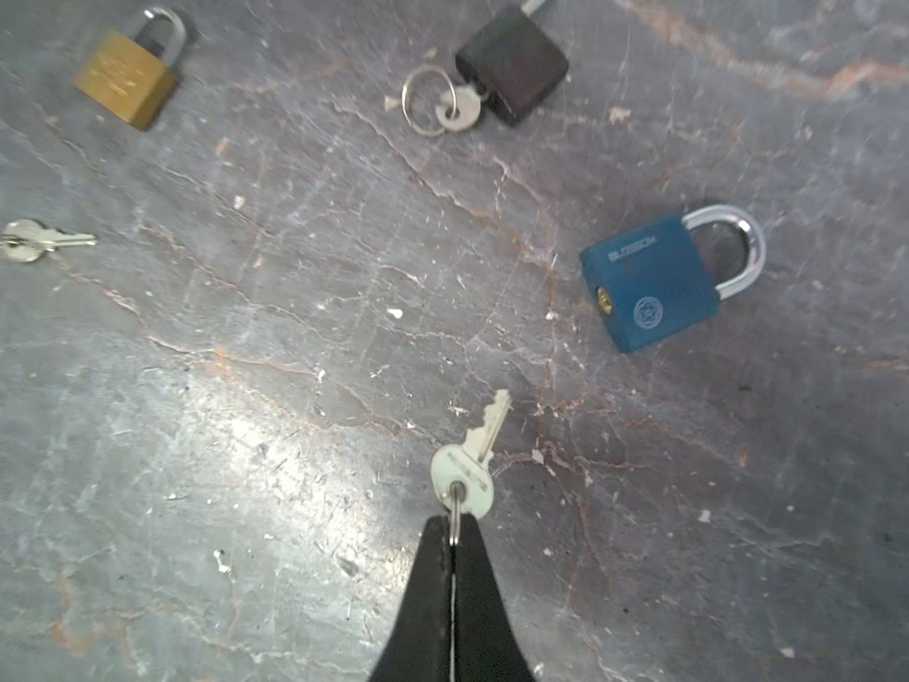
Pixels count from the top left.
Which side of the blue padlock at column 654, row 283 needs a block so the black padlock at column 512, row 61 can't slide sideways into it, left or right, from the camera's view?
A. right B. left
B.
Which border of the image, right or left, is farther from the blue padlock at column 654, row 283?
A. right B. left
B.
